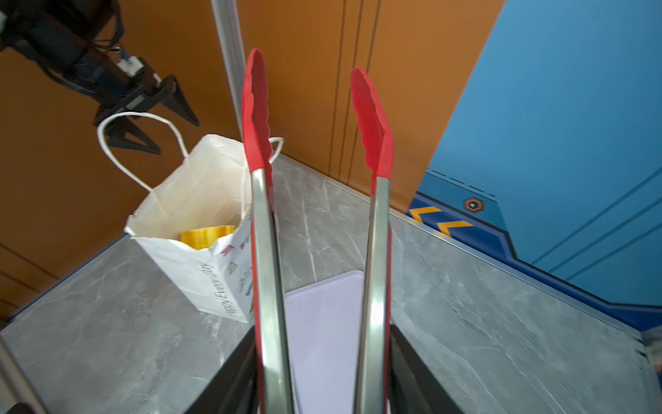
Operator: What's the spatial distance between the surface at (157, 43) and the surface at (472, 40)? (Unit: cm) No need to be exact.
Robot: Around 66 cm.
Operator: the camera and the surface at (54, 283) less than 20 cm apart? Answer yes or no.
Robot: No.
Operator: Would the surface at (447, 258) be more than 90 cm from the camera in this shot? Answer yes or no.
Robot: No.
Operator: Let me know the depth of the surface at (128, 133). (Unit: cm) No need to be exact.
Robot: Around 41 cm.
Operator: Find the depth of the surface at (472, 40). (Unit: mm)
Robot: Around 417 mm.
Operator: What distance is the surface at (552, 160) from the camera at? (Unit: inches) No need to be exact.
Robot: Around 18 in.
